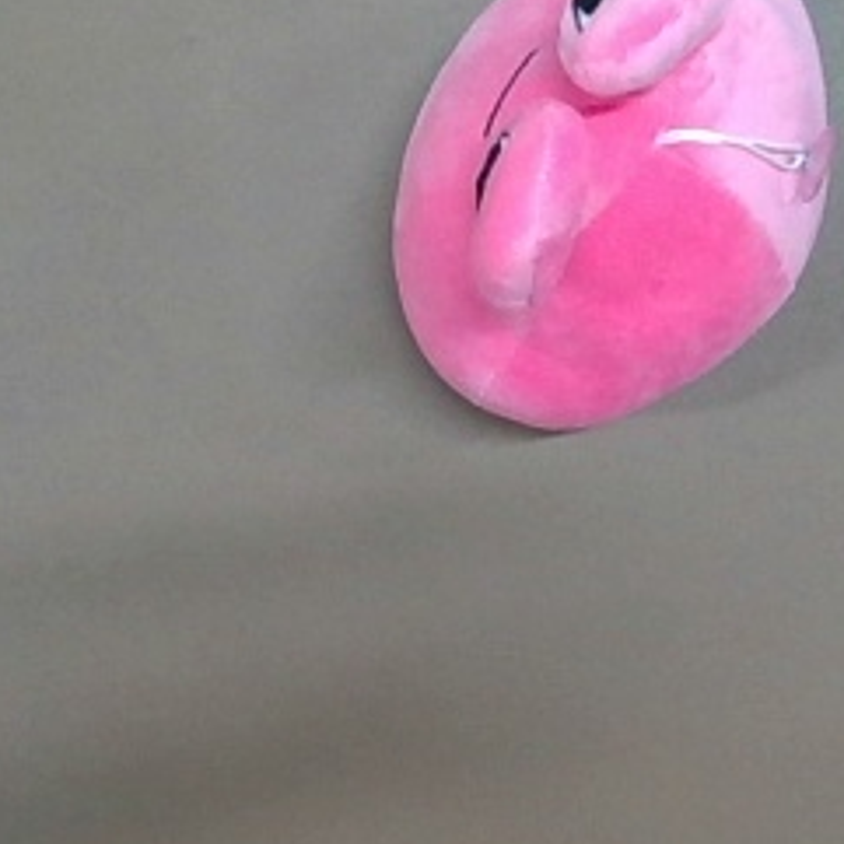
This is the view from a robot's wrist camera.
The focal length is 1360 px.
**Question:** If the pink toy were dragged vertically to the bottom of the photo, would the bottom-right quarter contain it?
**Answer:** Yes.

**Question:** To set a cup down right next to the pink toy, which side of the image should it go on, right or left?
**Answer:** Right.

